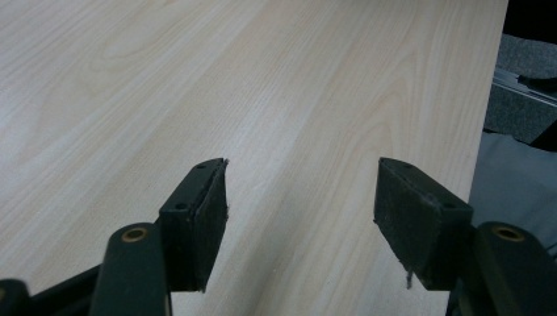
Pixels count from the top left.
Query: What is the depth value of point (97, 229)?
A: 14.8cm B: 7.2cm C: 3.5cm
Result: A
Query: At what distance from the camera does point (499, 194) appear?
A: 12.2cm B: 22.5cm
Result: B
Query: What's the range from the camera to point (340, 257)?
A: 63.8cm B: 31.0cm C: 7.3cm D: 15.1cm
Result: D
Query: is point (49, 138) closer than 7cm to the camera
A: No B: Yes
Result: A
Query: Depth comparison between point (327, 202) and point (540, 83): which is farther?
A: point (327, 202) B: point (540, 83)
Result: B
Query: How far from point (49, 138) is point (540, 83)?
A: 72.4cm B: 125.4cm
Result: B
Query: Estimate depth: point (522, 187).
A: 4.7cm B: 2.1cm C: 10.3cm D: 22.7cm
Result: D
Query: How far from point (522, 187) is point (97, 229)?
A: 60.6cm B: 30.1cm C: 122.2cm
Result: B
